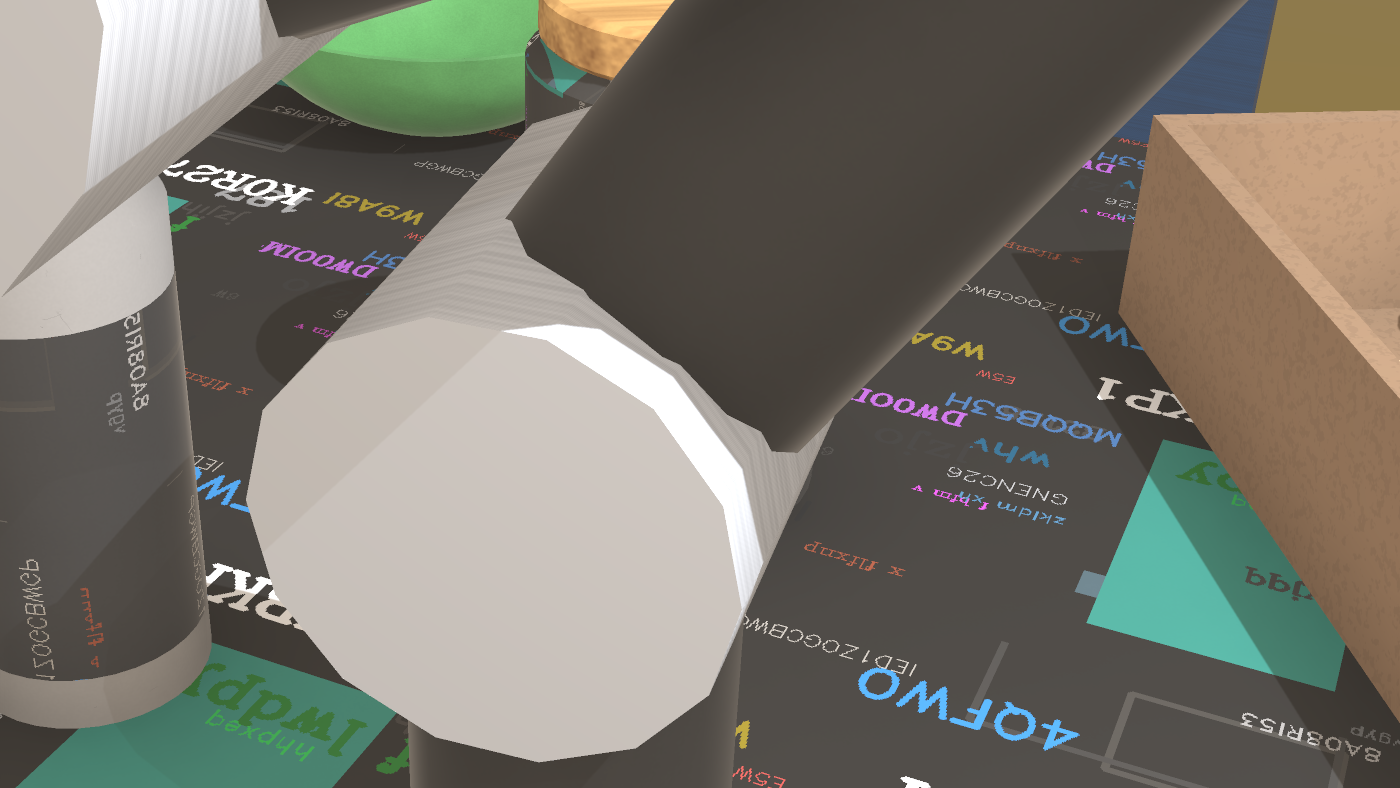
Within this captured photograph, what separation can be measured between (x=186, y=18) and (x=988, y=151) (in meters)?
0.11

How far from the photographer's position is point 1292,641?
21.32 inches

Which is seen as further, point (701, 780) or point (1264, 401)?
point (1264, 401)

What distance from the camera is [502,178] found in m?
0.34

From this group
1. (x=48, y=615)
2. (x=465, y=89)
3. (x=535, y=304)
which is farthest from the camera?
(x=465, y=89)

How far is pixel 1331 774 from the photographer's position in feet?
1.63

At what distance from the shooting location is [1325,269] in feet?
2.27

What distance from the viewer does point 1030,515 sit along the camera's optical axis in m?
0.59

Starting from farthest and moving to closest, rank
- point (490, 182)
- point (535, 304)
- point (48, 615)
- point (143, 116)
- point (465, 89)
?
1. point (465, 89)
2. point (48, 615)
3. point (490, 182)
4. point (535, 304)
5. point (143, 116)

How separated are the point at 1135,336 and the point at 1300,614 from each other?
156 mm

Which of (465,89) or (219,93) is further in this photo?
(465,89)

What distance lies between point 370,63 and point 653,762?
1.484 feet

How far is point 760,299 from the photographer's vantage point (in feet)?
0.92

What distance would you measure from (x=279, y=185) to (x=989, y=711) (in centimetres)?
37.6

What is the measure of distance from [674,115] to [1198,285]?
1.268 ft

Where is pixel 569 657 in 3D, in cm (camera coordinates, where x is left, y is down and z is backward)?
(2.0, 4.1, -30.6)

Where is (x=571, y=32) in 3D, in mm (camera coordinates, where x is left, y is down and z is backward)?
(32, -90, -497)

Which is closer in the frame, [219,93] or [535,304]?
[219,93]

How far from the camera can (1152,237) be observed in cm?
66.6

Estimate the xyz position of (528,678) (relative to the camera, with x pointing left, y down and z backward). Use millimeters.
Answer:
(27, 44, -311)

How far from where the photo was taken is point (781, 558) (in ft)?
1.85

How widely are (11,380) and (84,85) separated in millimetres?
270

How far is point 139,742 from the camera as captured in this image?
485 millimetres
